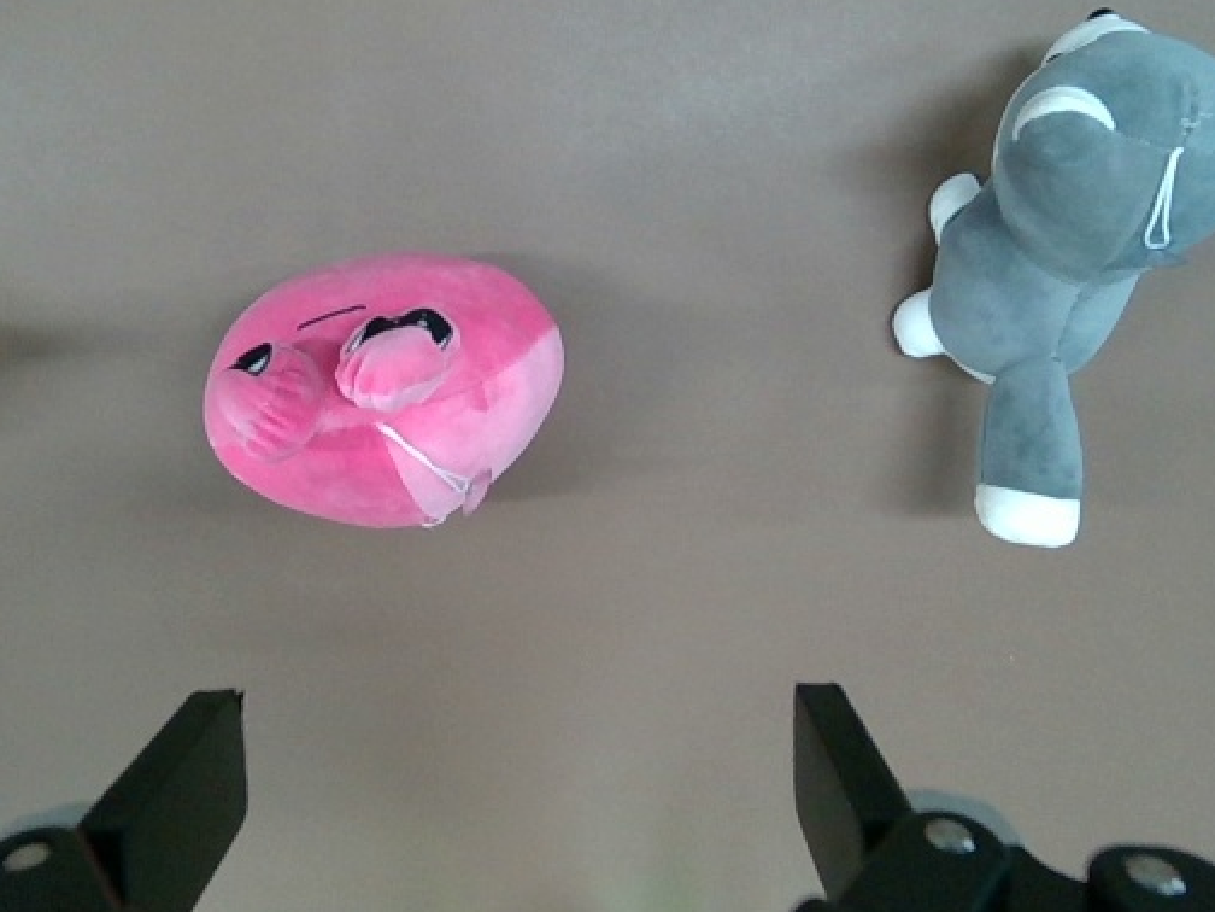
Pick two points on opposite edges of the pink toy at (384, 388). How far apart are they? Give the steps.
Actual size ≈ 14.0 cm
Opposite edges: (384, 256), (384, 527)
Size in the image = 527 − 256 = 271 px
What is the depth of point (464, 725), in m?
0.629
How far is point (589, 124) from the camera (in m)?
0.552
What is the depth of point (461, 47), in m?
0.542
